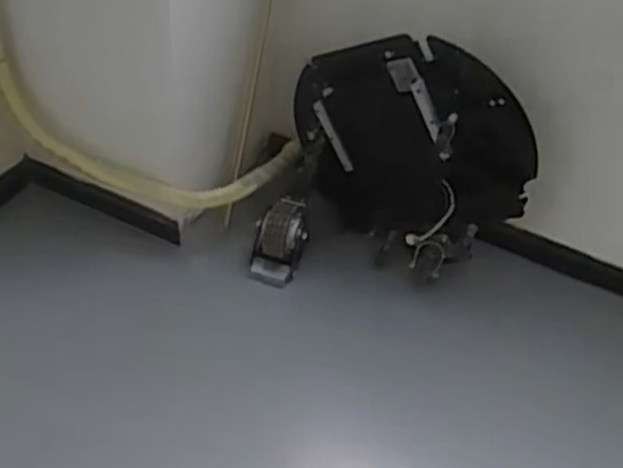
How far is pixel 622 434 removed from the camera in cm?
161.5

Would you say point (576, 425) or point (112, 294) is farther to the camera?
point (112, 294)

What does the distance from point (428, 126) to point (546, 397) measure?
64.2 centimetres

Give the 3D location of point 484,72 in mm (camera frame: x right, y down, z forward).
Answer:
(349, -327, 1555)

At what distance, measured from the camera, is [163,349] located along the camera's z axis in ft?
5.916

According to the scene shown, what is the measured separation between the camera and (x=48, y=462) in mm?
1615

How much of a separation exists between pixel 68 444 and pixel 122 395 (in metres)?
0.157

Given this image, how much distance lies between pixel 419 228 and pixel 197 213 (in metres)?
0.548

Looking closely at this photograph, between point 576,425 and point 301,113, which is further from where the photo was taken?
point 301,113

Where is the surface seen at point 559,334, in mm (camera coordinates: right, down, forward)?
(570, 231, 1769)

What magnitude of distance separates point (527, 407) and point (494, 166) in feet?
1.725

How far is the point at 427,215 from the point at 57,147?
0.898 metres

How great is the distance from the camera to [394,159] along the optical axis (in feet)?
5.725

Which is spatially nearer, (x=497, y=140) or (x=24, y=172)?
(x=497, y=140)

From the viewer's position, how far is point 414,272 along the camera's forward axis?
184.0 centimetres

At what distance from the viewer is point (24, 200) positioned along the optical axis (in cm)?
191.2

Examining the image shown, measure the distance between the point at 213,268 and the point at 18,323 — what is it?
0.504 metres

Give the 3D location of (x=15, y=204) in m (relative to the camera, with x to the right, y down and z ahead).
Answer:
(-0.756, -0.076, 1.908)

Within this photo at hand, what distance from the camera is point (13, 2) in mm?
1626

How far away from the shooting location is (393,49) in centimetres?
158.5

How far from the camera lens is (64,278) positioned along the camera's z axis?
6.222 ft
